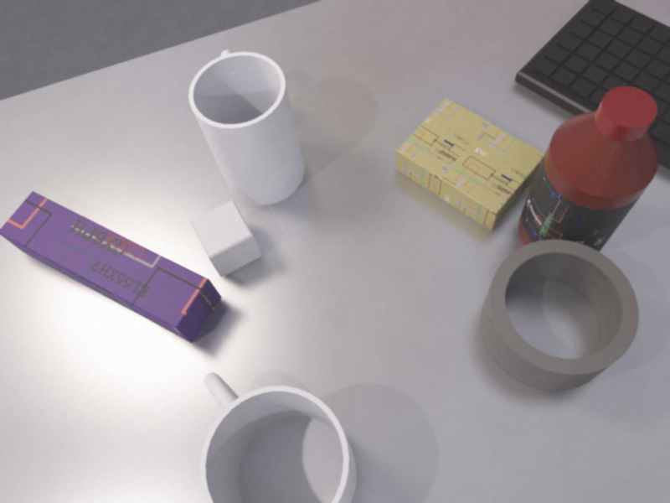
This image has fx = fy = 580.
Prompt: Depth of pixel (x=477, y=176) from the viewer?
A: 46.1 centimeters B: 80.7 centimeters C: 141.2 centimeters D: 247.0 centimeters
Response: A

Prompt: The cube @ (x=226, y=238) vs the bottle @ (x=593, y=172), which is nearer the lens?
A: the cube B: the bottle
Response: B

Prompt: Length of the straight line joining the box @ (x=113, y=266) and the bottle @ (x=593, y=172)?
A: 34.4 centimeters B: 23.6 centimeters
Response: A

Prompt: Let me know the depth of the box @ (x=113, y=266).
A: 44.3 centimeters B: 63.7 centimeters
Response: A

